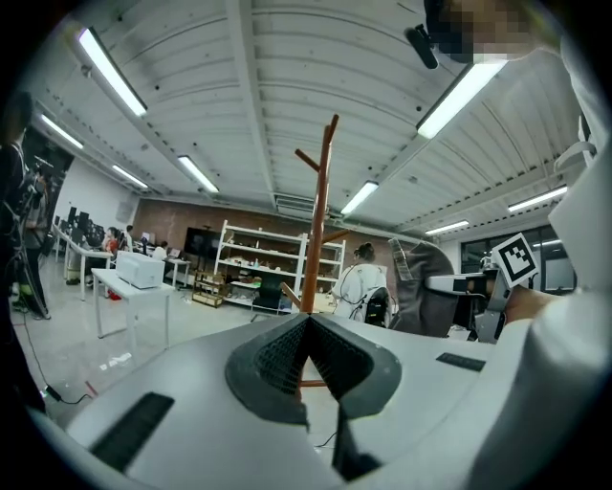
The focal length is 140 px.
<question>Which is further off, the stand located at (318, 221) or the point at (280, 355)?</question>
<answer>stand located at (318, 221)</answer>
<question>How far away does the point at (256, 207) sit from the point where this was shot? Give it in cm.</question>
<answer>390.6</answer>
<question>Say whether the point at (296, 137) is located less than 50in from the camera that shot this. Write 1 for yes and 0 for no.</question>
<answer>0</answer>
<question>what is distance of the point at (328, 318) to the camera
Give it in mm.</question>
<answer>98</answer>
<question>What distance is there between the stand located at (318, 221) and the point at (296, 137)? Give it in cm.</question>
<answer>196.3</answer>
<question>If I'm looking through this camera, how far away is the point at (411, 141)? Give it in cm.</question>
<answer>135.6</answer>
